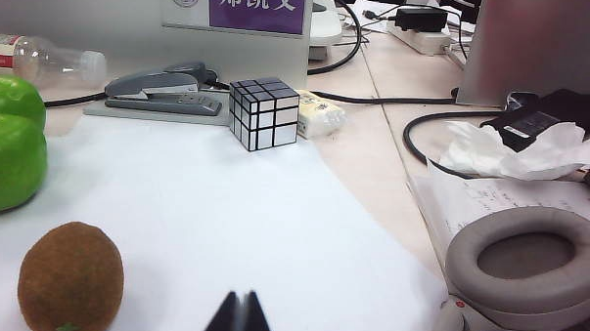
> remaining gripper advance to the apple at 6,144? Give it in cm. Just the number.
21.4
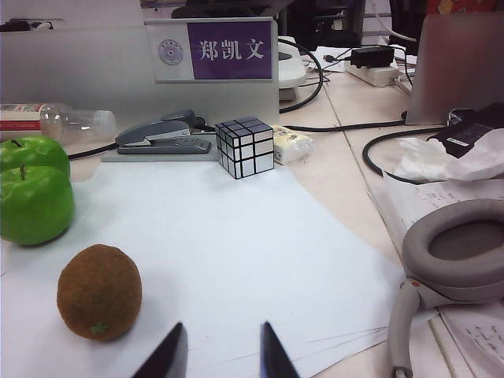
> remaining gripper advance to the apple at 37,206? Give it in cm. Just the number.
21.0
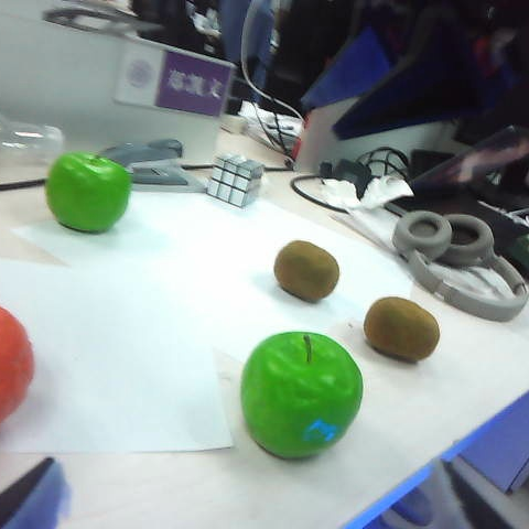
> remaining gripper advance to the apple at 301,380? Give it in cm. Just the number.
16.4
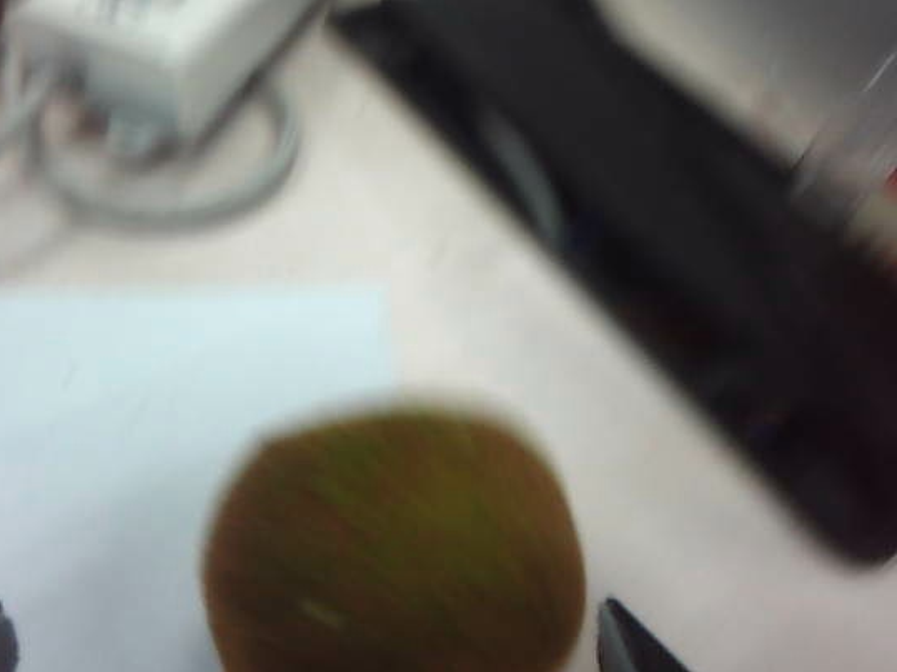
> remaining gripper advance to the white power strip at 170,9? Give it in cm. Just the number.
18.1
